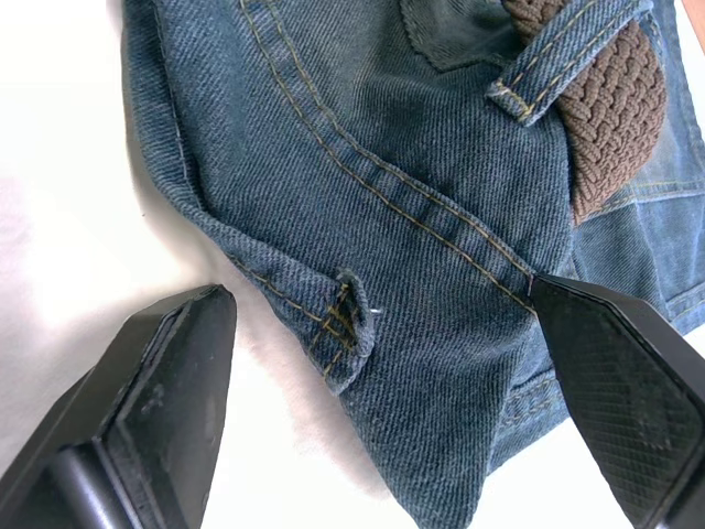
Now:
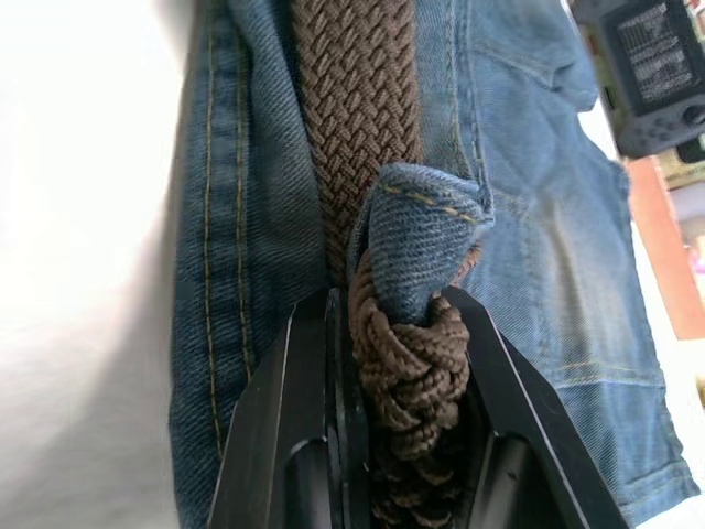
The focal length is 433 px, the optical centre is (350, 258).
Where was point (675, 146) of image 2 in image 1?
out of view
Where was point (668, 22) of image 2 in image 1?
out of view
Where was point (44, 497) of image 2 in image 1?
out of view
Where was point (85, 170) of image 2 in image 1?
out of view
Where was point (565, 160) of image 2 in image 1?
out of view
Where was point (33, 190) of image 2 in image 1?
out of view
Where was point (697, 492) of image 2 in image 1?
out of view
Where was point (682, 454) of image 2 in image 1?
out of view
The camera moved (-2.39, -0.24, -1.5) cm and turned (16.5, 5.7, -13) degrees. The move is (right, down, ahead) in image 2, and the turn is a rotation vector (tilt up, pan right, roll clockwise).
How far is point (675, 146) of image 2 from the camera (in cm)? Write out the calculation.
Same point in image 1: out of view, so can't triangulate
Depth ≈ 49.7 cm
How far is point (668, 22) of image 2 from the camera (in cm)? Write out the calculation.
Same point in image 1: out of view, so can't triangulate
Depth ≈ 47.6 cm
